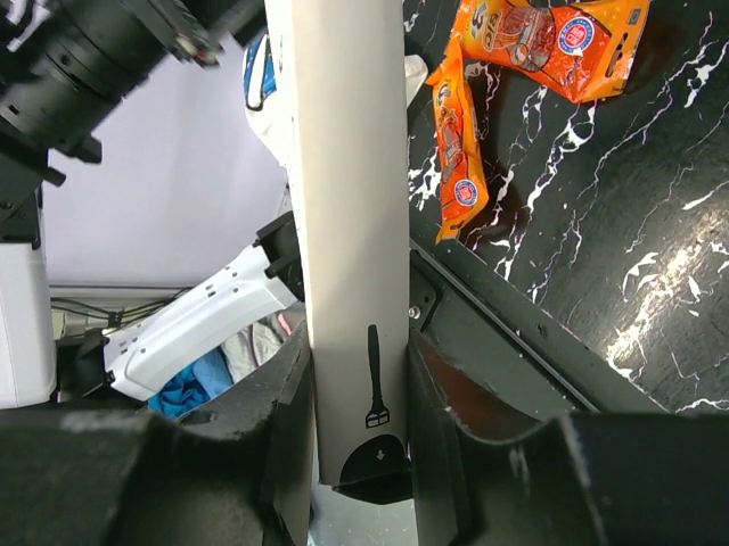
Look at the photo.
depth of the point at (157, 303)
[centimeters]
Around 74.2 centimetres.

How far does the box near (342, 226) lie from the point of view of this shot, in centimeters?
That's 11.5 centimetres.

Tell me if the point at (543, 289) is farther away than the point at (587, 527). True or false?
True.

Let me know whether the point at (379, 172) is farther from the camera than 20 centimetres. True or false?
False.

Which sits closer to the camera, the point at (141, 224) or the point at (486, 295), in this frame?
The point at (486, 295) is nearer.

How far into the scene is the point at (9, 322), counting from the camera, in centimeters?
Approximately 34.4 centimetres.

